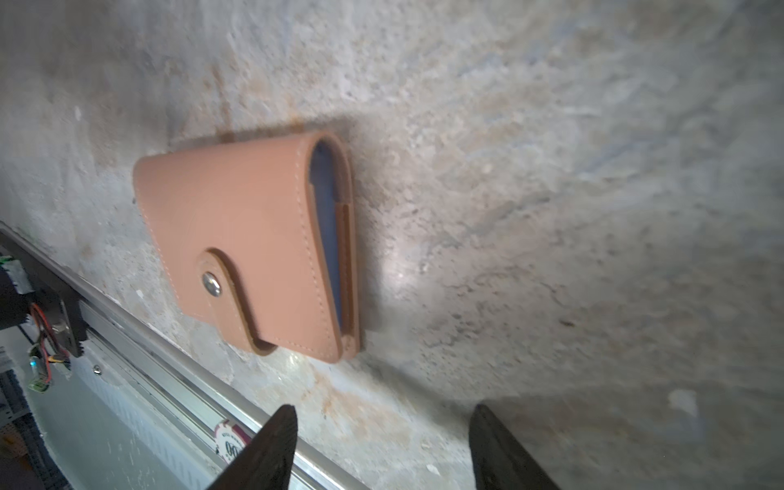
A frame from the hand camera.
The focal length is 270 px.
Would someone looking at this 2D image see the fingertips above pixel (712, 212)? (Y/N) N.
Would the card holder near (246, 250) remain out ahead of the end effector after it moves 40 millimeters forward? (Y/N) N
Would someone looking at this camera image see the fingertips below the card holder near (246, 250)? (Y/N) Y.
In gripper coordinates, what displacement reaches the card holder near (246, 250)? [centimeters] Go 4.8 centimeters to the left, 4.7 centimeters up and 2.5 centimeters forward.
